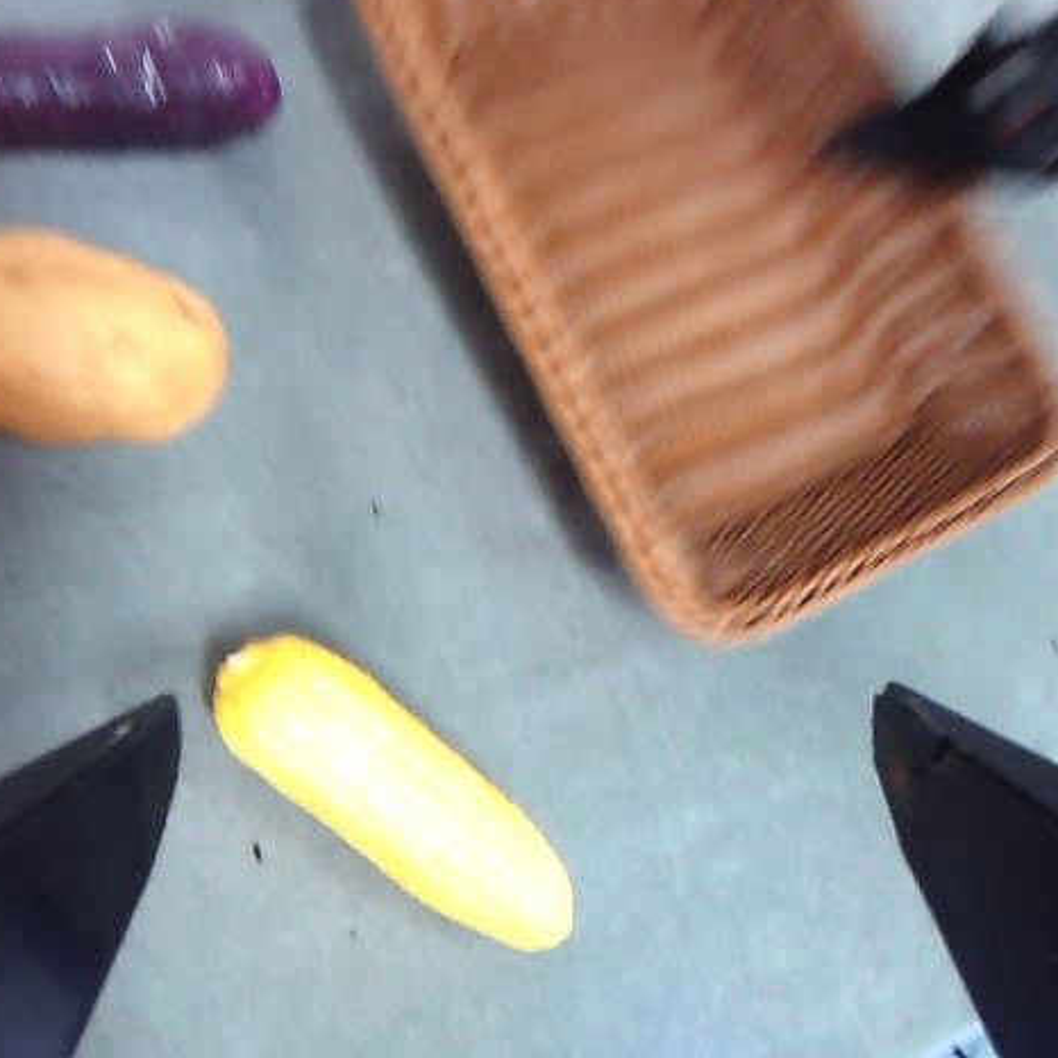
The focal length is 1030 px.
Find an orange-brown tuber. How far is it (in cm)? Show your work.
Location: (55, 334)
Edge pixels: (27, 440), (80, 240)
Size in the image = sqrt((80 - 27)**2 + (440 - 240)**2) = 207 px
Physical size ~ 6.1 cm
Depth = focal length * physical size / size in the image = 1030 * 6.1 / 207 = 30.4 cm
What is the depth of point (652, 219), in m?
0.476
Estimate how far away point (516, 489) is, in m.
0.403
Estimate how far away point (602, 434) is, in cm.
35.4
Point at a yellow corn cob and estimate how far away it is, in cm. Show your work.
Location: (389, 793)
Edge pixels: (228, 655), (571, 934)
Size in the image = sqrt((571 - 228)**2 + (934 - 655)**2) = 442 px
Physical size ~ 14.1 cm
Depth = focal length * physical size / size in the image = 1030 * 14.1 / 442 = 32.9 cm
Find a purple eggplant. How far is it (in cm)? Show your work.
Location: (48, 87)
Edge pixels: (31, 33), (35, 148)
Size in the image = sqrt((35 - 31)**2 + (148 - 33)**2) = 115 px
Physical size ~ 3.7 cm
Depth = focal length * physical size / size in the image = 1030 * 3.7 / 115 = 33.1 cm
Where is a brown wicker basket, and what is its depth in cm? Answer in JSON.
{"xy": [741, 309], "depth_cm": 47.2}
